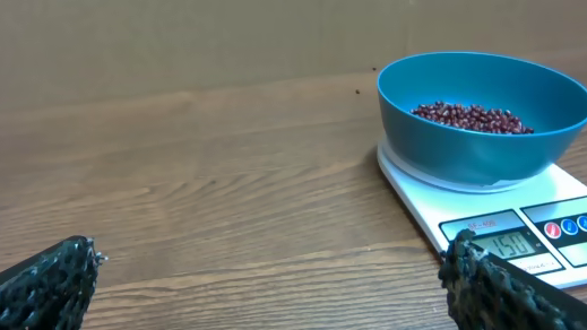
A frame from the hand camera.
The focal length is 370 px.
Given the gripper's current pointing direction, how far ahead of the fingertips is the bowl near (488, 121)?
I'd say 261 mm.

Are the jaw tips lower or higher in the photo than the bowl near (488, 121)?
The jaw tips are lower in the photo.

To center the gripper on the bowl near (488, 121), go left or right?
Should be right.

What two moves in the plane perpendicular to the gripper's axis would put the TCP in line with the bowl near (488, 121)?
It's 213 mm right and 83 mm down.

